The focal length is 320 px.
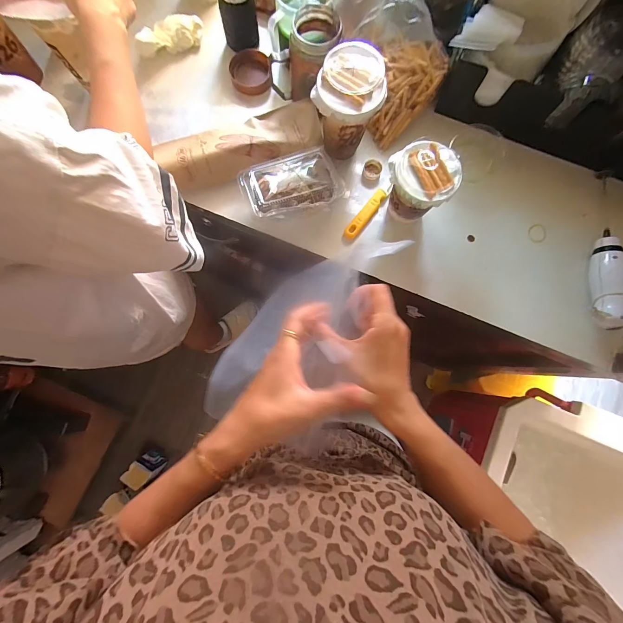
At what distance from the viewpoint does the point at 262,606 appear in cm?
17.3

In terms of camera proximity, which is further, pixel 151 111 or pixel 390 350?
pixel 151 111

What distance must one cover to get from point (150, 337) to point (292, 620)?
1.522 ft

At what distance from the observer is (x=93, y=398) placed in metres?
1.121

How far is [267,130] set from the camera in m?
0.508

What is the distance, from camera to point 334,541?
20.8 centimetres

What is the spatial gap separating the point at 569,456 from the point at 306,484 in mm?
850

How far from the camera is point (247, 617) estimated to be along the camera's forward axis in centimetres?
17.0

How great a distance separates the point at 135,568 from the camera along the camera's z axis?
221 mm

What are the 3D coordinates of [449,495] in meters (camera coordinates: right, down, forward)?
(0.127, 0.169, 0.295)

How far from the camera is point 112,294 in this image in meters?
0.377

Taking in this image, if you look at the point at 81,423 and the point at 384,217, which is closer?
the point at 384,217

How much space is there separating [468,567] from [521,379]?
36.50 inches

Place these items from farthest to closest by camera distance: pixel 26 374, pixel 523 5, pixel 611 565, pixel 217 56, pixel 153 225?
pixel 26 374, pixel 611 565, pixel 217 56, pixel 523 5, pixel 153 225

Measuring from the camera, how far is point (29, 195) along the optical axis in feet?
0.654

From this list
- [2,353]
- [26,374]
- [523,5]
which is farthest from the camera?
[26,374]

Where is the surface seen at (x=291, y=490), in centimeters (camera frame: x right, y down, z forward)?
(-1.6, 14.6, 26.1)

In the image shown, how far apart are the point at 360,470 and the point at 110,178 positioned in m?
0.325

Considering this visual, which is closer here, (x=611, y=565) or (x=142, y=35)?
(x=142, y=35)

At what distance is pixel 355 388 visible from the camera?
0.841ft

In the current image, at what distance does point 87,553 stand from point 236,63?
0.684 metres

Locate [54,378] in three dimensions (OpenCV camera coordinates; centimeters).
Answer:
(-88.2, 23.0, 109.9)

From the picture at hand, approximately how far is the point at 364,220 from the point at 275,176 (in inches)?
6.12
